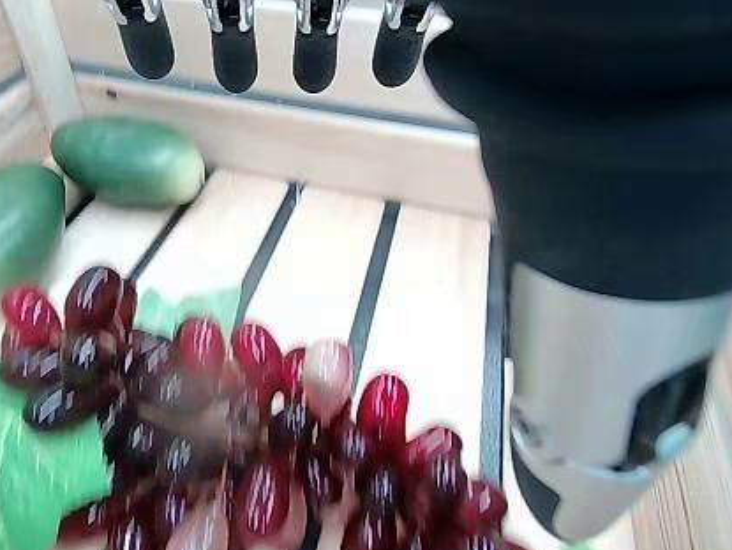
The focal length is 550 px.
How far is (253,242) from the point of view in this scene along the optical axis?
366 millimetres

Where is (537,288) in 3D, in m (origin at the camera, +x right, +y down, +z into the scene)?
(0.022, 0.002, 0.075)

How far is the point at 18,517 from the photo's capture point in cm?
19.7

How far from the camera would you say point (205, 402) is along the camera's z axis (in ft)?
0.723

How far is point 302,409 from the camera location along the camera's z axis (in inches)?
8.94

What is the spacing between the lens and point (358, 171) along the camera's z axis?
15.36 inches

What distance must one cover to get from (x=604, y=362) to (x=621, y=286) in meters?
0.012

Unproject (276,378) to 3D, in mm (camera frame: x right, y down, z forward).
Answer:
(-39, 44, 235)

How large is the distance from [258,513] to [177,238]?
0.208 meters

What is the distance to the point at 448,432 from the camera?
228 millimetres

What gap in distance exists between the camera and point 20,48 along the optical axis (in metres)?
0.358

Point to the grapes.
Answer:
(260, 455)

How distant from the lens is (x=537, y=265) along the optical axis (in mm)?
73

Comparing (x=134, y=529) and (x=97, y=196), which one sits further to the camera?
(x=97, y=196)

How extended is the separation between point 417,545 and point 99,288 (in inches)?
6.20

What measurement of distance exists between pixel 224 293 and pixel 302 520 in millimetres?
131

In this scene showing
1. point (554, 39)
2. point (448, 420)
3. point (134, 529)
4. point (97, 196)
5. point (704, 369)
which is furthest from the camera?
point (97, 196)

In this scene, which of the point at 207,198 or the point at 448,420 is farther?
the point at 207,198
